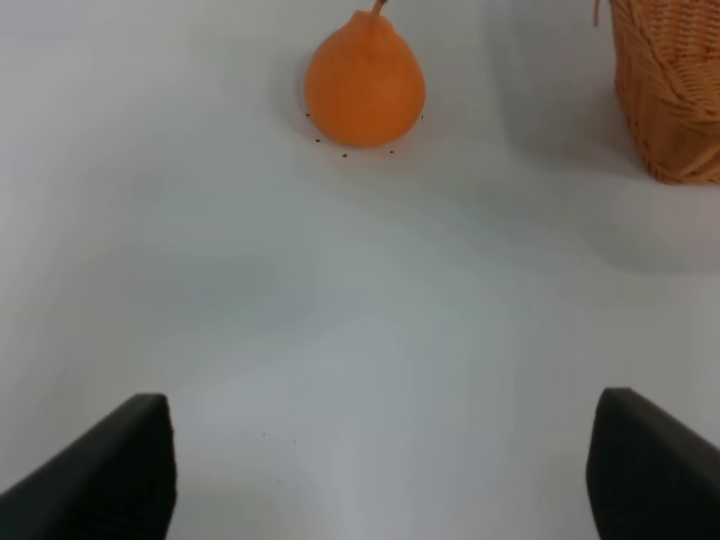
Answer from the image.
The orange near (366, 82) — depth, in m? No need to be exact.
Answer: approx. 0.44 m
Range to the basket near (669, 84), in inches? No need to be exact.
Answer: approx. 16 in
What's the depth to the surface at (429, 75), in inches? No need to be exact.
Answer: approx. 21 in
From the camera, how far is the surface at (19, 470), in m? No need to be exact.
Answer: approx. 0.36 m
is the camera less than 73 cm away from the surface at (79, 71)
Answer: yes
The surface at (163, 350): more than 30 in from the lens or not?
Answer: no
